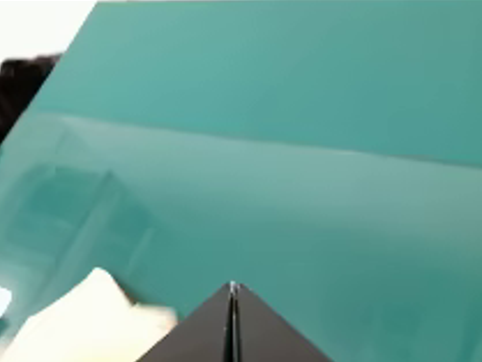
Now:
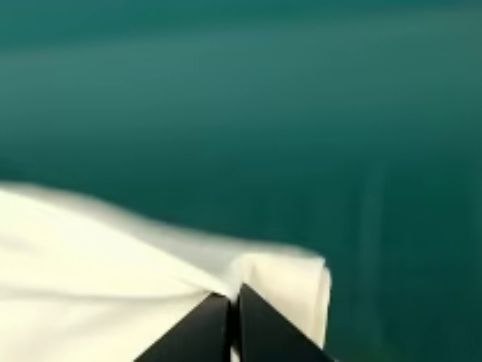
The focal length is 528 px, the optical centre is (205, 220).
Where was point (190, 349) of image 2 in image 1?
on the gripper
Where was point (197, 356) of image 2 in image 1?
on the gripper
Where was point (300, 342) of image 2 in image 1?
on the gripper
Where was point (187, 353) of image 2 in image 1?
on the gripper
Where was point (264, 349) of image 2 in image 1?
on the gripper
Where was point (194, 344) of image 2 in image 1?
on the gripper
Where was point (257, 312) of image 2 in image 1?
on the gripper
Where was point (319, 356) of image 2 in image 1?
on the gripper
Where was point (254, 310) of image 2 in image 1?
on the gripper
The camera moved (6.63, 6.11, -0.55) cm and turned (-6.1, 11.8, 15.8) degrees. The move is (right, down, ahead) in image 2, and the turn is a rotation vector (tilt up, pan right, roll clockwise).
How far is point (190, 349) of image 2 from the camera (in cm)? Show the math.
Match in image 1: it moves with the camera, so can't triangulate
Depth by eye: about 11.9 cm
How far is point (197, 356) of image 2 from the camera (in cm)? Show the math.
Match in image 1: it moves with the camera, so can't triangulate
Depth by eye: about 11.6 cm
